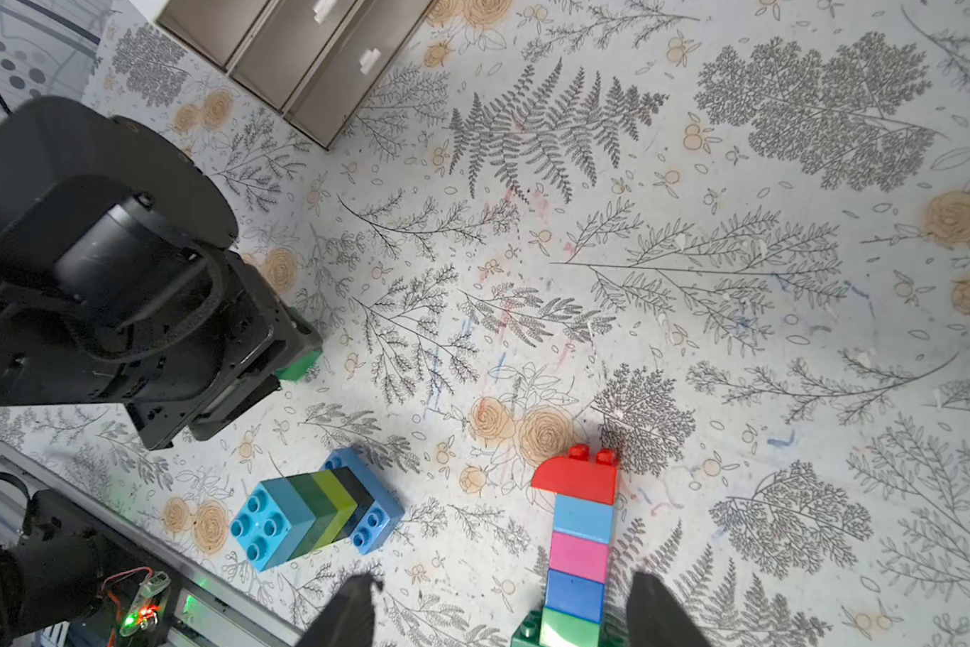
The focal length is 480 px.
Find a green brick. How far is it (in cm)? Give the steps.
Pixel: (570, 634)
Edge pixels: (541, 626), (598, 644)
Span in pixels = sqrt((598 - 541)**2 + (644 - 626)**2) = 60 px
Real span ~ 3.1 cm
Depth = focal length * real span / span in pixels = 480 * 3.1 / 60 = 24.8 cm
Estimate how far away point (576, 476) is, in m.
0.27
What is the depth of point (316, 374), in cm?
37.7
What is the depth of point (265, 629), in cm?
36.2
